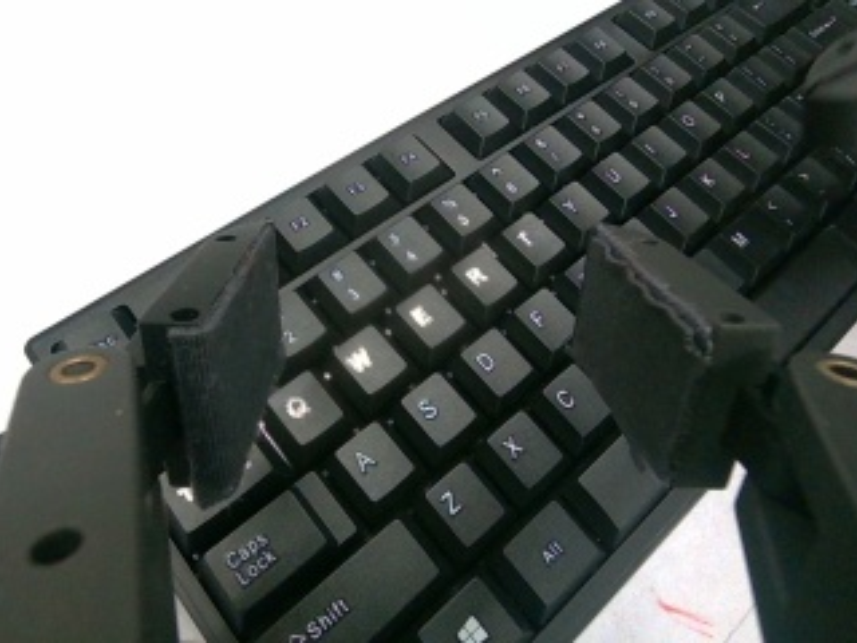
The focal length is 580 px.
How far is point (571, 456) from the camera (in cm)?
13.4
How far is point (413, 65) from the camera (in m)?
0.21
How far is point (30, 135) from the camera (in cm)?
18.3
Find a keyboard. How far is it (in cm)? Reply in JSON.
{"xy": [448, 513], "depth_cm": 12.4}
